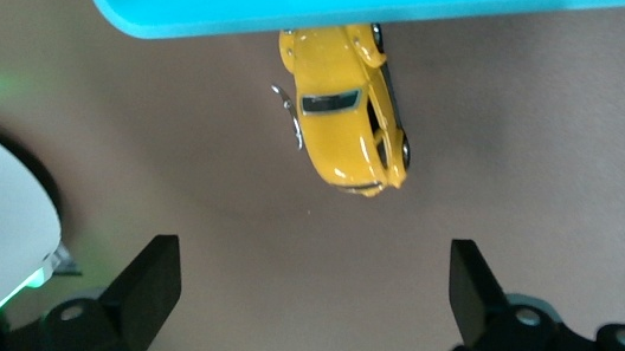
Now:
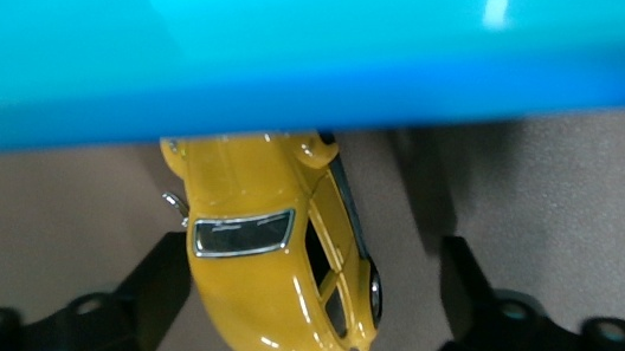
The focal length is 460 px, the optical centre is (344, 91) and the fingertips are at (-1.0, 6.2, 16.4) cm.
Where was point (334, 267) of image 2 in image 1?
[382, 126]
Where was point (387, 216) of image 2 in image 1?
[415, 102]
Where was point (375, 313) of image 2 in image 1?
[405, 163]
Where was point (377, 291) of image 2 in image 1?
[406, 151]
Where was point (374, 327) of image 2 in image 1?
[404, 171]
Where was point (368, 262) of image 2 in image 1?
[402, 131]
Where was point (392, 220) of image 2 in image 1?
[418, 105]
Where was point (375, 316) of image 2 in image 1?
[405, 164]
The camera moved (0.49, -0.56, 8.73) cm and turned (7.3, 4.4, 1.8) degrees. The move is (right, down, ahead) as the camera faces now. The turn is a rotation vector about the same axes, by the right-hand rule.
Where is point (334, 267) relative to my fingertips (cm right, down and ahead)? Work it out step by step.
Same point in image 1: (382, 126)
Lens distortion: small
Without the rotation = (382, 126) rotated by (-7.3, -4.4, -1.8) degrees = (349, 185)
Shift in y = 185 − 267 = -82 px
Pixels from centre = 185 − 91 = 94 px
Depth = (focal length × move down − pixels from centre × move ahead) / shift = (460 × (-0.56) − 94 × 8.73) / (-82) = (-257.6 − 820.62) / (-82) = -1078.22 / (-82) = 13.1 cm
Right of the camera = (x − centre x) × depth / focal length = (334 − 344) × 13.1 / 460 = -0.3 cm
Down from the camera = (y − centre y) × depth / focal length = (267 − 91) × 13.1 / 460 = 5.0 cm
Offset = (right, down, depth) − fingertips = (-0.3, 5.0, 13.1) − (-1.0, 6.2, 16.4) = (0.7, -1.2, -3.3) cm
Between the fingers? maybe
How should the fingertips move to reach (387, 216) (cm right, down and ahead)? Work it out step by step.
Same point in image 1: (415, 102)
Lens distortion: small
Without the rotation = (415, 102) rotated by (-7.3, -4.4, -1.8) degrees = (381, 159)
Shift in y = 159 − 216 = -57 px
Pixels from centre = 159 − 91 = 68 px
Depth = (focal length × move down − pixels from centre × move ahead) / shift = (460 × (-0.56) − 68 × 8.73) / (-57) = (-257.6 − 593.64) / (-57) = -851.24 / (-57) = 14.9 cm
Right of the camera = (x − centre x) × depth / focal length = (387 − 344) × 14.9 / 460 = 1.4 cm
Down from the camera = (y − centre y) × depth / focal length = (216 − 91) × 14.9 / 460 = 4.0 cm
Offset = (right, down, depth) − fingertips = (1.4, 4.0, 14.9) − (-1.0, 6.2, 16.4) = (2.4, -2.2, -1.5) cm
Between the fingers? no
